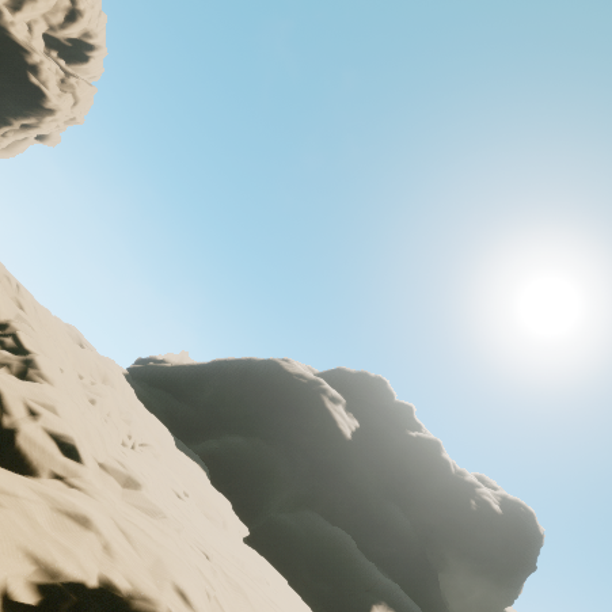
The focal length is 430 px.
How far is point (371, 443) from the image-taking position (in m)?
49.9

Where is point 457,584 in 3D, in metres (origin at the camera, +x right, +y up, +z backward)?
(15.55, -28.88, -43.88)

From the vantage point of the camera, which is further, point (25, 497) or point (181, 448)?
point (181, 448)

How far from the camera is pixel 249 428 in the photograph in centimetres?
4203

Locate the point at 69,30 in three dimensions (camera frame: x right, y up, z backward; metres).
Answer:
(-28.12, 32.25, -52.14)

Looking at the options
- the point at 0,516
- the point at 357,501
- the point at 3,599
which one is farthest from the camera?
the point at 357,501

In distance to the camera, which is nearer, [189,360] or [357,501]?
[357,501]

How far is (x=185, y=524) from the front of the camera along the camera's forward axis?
40.3 feet

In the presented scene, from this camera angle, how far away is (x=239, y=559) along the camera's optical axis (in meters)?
13.3

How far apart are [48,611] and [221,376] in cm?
4297

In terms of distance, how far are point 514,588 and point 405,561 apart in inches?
556

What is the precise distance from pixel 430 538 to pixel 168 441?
3310 cm

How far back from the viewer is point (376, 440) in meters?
51.5

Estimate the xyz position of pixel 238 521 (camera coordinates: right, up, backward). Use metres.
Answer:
(-3.87, -12.26, -23.34)

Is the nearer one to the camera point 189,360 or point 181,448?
point 181,448

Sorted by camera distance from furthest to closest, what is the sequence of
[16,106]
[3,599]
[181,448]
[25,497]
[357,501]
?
[16,106] > [357,501] > [181,448] > [25,497] > [3,599]

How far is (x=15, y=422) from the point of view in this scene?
359 inches

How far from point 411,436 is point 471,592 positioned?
1781 centimetres

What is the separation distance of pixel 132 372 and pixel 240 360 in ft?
40.7

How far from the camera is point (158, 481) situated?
14.3 meters

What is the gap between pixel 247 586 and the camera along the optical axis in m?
11.7

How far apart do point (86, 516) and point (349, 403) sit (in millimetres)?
47243

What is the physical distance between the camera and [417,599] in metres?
40.1
